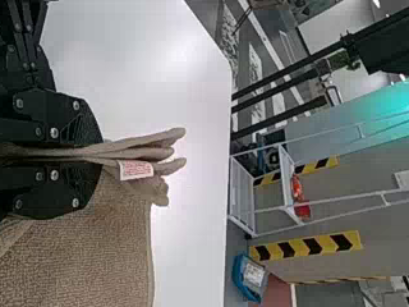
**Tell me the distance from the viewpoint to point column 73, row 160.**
The range from the camera to point column 73, row 160 is 0.6 ft.

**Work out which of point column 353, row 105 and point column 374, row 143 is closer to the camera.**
Depth-wise, of point column 353, row 105 and point column 374, row 143, the nearer is point column 374, row 143.

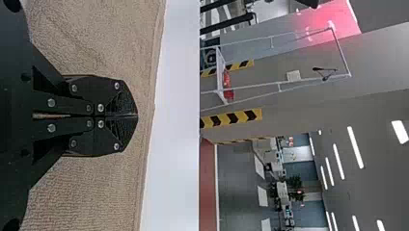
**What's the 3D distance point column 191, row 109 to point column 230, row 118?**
The Euclidean distance from point column 191, row 109 to point column 230, row 118 measures 5.9 ft.

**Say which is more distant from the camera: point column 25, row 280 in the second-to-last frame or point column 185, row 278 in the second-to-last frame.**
Comparing point column 185, row 278 in the second-to-last frame and point column 25, row 280 in the second-to-last frame, the more distant object is point column 185, row 278 in the second-to-last frame.

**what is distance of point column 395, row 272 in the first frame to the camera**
Looking through the camera, point column 395, row 272 in the first frame is about 6.9 ft away.

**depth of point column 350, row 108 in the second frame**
Point column 350, row 108 in the second frame has a depth from the camera of 6.6 ft.

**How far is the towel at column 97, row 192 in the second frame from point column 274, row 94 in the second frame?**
The distance of the towel at column 97, row 192 in the second frame from point column 274, row 94 in the second frame is about 6.5 ft.

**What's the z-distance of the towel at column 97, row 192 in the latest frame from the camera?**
Measured from the camera, the towel at column 97, row 192 in the latest frame is 0.6 ft away.

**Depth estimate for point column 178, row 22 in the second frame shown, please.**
Point column 178, row 22 in the second frame shown is at a depth of 1.5 ft.

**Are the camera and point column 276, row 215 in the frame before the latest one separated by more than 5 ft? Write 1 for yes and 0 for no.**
1

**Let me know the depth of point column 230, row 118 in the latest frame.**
The distance between the lens and point column 230, row 118 in the latest frame is 7.3 ft.

